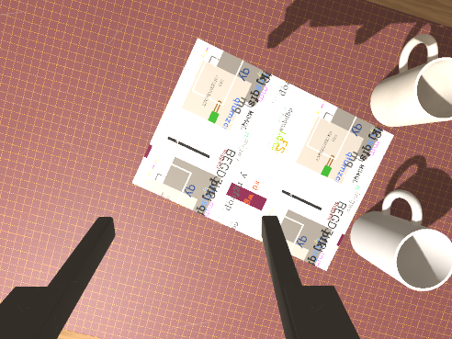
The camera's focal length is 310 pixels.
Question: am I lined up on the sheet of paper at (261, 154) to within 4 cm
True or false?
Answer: False

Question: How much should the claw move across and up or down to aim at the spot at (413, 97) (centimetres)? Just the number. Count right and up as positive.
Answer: [23, 4]

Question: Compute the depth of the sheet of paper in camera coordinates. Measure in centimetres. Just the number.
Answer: 42

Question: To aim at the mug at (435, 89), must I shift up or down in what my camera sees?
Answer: up

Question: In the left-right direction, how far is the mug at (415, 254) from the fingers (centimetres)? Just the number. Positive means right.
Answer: 27

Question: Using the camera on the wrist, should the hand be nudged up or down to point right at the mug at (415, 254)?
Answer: down

